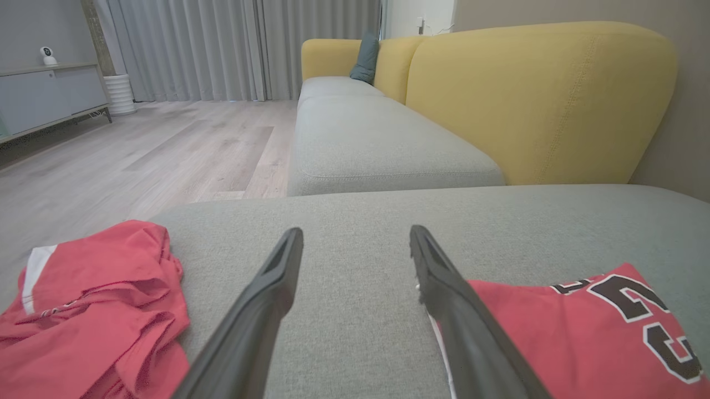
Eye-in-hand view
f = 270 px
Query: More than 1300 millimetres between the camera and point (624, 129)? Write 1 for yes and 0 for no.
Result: 0
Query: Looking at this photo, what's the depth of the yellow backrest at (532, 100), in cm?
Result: About 65.3 centimetres from the camera.
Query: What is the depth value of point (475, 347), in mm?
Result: That's 61 millimetres.
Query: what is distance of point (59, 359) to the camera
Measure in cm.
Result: 19.1 centimetres or so.
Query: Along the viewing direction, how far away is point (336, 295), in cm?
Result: 26.6 centimetres, roughly.
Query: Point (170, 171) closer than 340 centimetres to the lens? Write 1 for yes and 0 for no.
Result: 1
